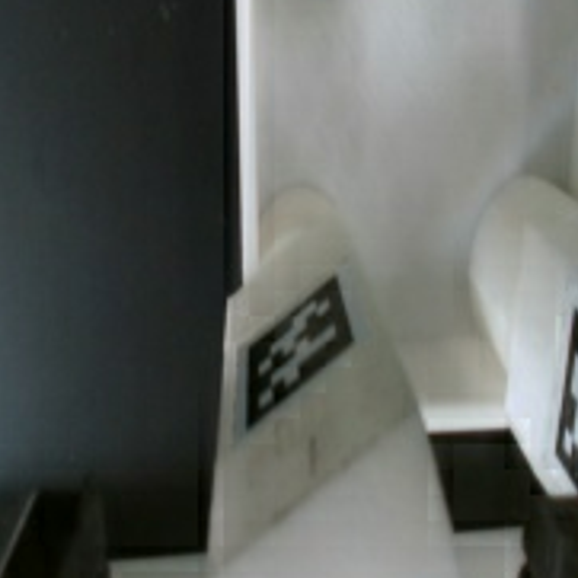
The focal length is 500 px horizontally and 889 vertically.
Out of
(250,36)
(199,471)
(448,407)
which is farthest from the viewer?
(199,471)

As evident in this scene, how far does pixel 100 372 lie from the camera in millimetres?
158

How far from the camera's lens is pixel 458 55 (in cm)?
14.6

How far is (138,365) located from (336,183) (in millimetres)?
70

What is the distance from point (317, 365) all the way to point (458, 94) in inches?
3.40

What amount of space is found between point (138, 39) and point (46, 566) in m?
0.09

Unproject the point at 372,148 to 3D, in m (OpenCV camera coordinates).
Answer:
(0.025, -0.024, 0.150)

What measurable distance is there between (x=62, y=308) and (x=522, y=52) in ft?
0.47

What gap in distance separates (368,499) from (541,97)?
11.6cm

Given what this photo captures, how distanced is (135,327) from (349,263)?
78 millimetres

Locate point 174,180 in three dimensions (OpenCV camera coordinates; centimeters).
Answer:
(-3.4, -1.8, 14.8)

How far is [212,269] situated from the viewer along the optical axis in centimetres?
15.4

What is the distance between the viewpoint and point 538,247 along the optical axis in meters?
0.12

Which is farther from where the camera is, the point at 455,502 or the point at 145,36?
the point at 455,502

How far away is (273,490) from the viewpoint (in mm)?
71

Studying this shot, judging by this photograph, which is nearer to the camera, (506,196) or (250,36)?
(250,36)

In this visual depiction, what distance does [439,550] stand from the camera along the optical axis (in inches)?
2.68

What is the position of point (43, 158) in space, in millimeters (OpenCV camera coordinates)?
(-71, -21, 144)

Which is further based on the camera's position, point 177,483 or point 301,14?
point 177,483

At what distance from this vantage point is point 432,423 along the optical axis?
0.452 ft

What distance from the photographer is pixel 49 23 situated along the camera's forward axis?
0.14 m

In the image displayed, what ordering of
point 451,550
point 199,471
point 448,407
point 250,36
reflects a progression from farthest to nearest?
point 199,471 → point 448,407 → point 250,36 → point 451,550

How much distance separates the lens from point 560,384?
0.380ft
